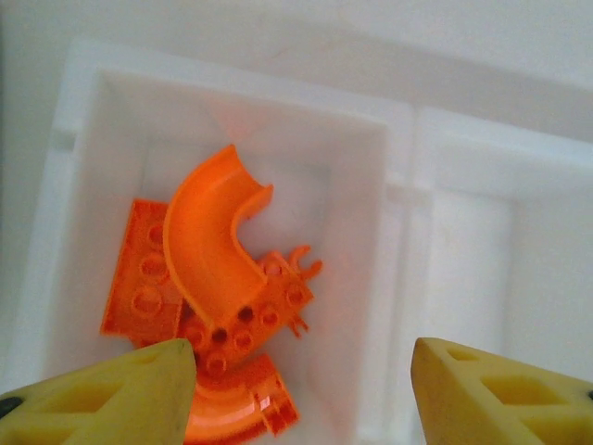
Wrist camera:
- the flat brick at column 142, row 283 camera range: 16.4 centimetres
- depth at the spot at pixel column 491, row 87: 23.2 centimetres
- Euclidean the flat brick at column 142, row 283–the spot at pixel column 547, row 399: 15.2 centimetres
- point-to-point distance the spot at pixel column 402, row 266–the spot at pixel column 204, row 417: 10.7 centimetres
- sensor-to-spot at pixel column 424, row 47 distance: 22.5 centimetres
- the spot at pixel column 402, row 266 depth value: 13.0 centimetres
